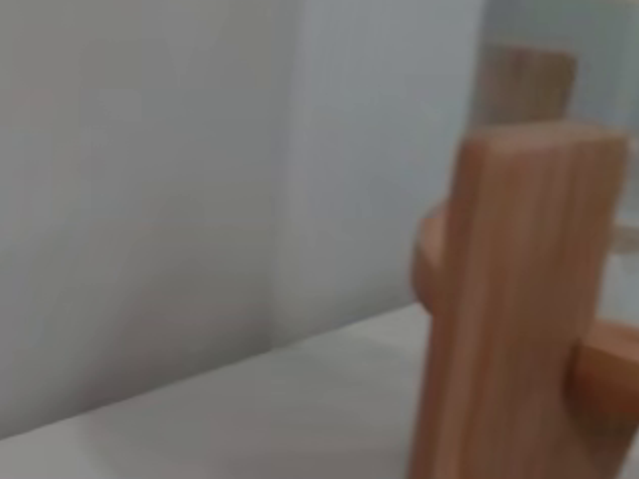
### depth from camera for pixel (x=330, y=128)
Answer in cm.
It's about 50.1 cm away.

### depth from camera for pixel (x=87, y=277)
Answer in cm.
It's about 42.1 cm away.

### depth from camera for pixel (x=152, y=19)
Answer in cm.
It's about 41.0 cm away.

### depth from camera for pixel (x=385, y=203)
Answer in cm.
It's about 54.6 cm away.

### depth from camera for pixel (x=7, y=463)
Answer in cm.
It's about 37.5 cm away.

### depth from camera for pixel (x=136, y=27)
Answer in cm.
It's about 40.6 cm away.

